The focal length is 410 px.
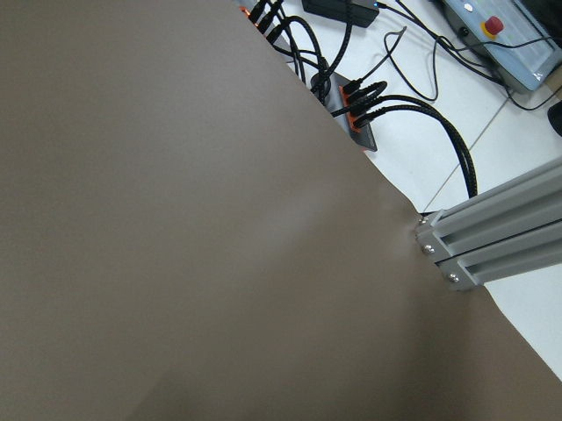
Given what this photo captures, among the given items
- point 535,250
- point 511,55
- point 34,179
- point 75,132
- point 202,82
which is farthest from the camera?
point 511,55

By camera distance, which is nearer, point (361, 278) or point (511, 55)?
point (361, 278)

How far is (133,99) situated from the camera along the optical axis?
0.949ft

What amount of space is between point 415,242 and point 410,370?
109 millimetres

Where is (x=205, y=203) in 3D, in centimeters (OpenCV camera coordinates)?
(-5.3, -0.7, 28.4)

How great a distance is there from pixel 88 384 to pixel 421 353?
236 millimetres

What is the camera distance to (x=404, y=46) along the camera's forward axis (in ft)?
2.007

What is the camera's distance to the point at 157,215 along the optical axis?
0.265 meters

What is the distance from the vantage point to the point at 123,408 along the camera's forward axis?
21.5cm

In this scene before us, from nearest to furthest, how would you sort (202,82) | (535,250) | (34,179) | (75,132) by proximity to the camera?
(34,179)
(75,132)
(535,250)
(202,82)

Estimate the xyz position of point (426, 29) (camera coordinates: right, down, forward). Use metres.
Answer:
(0.225, -0.285, 0.633)

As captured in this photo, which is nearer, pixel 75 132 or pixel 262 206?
pixel 75 132

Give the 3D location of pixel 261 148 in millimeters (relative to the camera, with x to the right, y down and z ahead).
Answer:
(-16, -51, 325)

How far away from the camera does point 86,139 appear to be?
0.862 feet

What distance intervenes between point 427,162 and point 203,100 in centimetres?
33.4

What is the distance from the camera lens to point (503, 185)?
0.976 feet

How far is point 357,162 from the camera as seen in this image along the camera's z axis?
0.367m

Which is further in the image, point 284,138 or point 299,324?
point 284,138

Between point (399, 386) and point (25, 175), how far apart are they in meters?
0.284

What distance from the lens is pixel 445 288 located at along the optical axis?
356 millimetres

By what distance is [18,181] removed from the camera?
234mm

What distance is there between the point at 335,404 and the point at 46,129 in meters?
0.254
